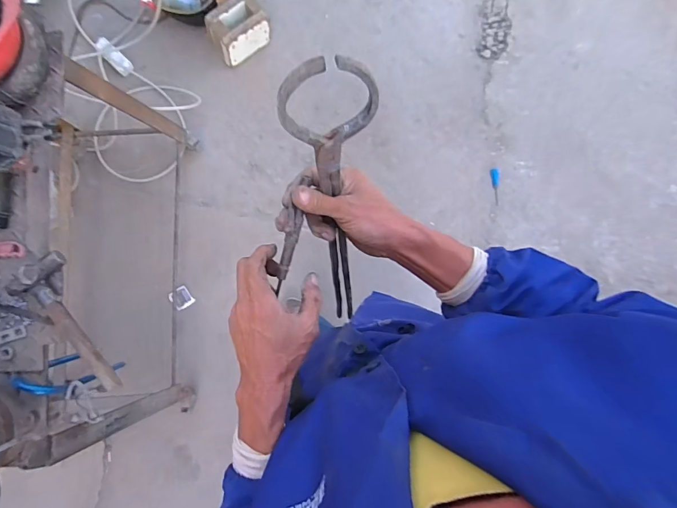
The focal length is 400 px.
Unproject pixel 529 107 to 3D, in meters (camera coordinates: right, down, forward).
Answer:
(0.868, -0.676, 1.950)

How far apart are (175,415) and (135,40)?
1.63m

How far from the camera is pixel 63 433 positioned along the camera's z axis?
837 mm

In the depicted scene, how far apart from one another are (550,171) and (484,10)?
83.7 cm

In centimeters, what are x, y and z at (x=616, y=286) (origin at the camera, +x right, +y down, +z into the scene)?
(126.9, 14.9, 199.4)

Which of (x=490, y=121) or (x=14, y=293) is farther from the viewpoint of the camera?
(x=490, y=121)

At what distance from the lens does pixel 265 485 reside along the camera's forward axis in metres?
0.35

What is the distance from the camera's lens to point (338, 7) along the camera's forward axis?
1.77 metres

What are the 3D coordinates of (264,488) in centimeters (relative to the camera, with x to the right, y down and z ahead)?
(-6.7, 21.1, 35.3)

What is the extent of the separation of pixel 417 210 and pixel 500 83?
724 mm

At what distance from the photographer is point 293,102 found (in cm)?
159.8

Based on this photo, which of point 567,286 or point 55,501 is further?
point 55,501

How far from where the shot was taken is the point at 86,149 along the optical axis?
5.164ft

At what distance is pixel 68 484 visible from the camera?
1451 mm

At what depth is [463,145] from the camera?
1.85 metres

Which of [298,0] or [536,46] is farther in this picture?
[536,46]

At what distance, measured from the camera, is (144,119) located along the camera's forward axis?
1.22 meters

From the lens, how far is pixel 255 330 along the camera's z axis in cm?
41.1

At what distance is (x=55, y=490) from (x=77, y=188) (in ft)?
3.95

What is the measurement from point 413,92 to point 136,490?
81.78 inches

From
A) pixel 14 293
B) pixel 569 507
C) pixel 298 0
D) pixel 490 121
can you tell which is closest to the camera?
pixel 569 507

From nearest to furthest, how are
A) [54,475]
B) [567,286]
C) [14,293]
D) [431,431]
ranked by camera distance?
[431,431], [567,286], [14,293], [54,475]

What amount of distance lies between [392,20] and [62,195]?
159.7 centimetres
